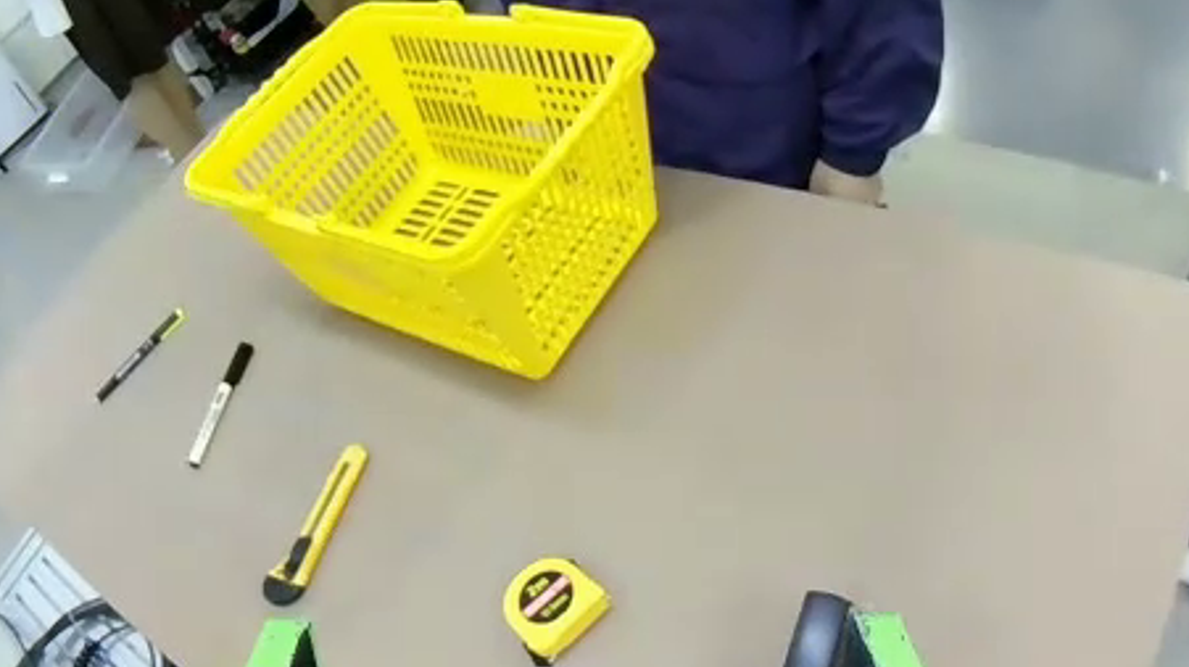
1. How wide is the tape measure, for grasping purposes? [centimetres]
5.9 centimetres.
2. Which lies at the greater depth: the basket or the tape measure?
The basket.
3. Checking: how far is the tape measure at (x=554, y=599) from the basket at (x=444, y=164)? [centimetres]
50.1 centimetres.
